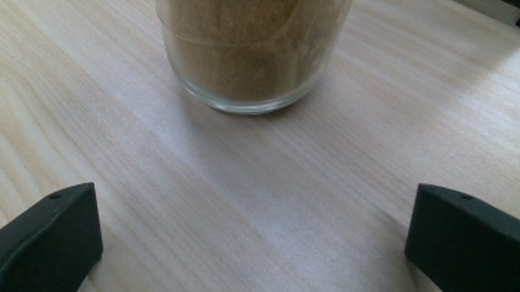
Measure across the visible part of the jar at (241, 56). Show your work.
Actual size ~ 3.8 cm
Edges: (169, 56), (326, 56)
Size in the image = 326 - 169 = 157 px
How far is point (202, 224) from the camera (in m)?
0.076
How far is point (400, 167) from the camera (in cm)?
8.4
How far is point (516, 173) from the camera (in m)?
0.084
